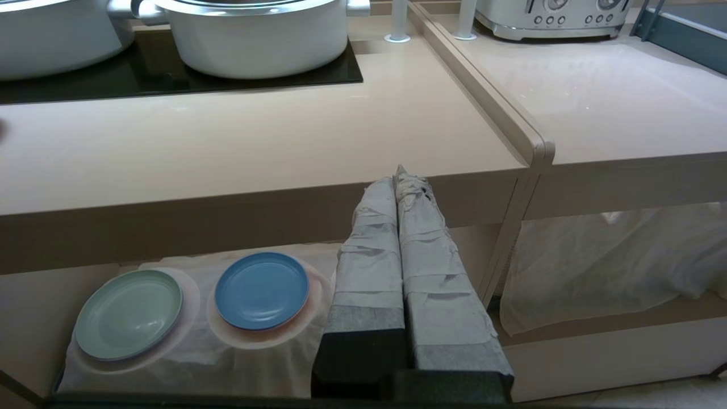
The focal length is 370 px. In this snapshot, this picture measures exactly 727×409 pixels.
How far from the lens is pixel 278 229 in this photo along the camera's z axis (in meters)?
0.435

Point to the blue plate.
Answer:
(262,291)

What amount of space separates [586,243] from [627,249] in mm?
108

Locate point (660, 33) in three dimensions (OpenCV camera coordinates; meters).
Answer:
(0.614, -0.359, 0.736)

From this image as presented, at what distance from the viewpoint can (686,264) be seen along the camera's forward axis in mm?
805

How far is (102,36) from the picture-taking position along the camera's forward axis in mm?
638

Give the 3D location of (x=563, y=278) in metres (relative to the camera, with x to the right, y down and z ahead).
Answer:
(0.434, 0.154, 0.782)

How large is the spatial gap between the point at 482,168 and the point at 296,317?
48.9cm

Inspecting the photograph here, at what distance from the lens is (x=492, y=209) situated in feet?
1.531

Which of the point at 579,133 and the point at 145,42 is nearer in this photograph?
the point at 579,133

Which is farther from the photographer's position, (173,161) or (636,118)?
(636,118)

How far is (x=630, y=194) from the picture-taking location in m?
0.488

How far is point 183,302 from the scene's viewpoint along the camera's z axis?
75.8 cm

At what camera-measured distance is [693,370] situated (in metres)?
1.019

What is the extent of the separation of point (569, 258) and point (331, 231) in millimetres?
555

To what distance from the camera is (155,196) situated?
1.275 ft

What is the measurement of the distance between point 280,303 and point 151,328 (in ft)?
0.834
